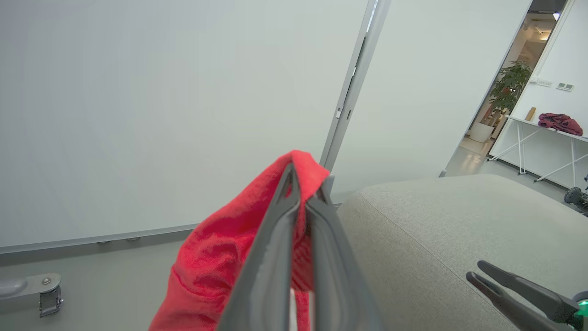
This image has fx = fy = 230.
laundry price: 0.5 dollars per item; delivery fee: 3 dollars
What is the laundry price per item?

0.5 dollars

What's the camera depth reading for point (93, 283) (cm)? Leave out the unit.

52.6

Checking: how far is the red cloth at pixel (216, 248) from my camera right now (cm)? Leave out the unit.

11.2

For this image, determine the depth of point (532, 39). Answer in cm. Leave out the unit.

331.9

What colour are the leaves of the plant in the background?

The plant's leaves are green.

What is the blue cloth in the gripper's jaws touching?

The cloth is red, not blue.

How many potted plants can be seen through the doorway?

One potted plant.

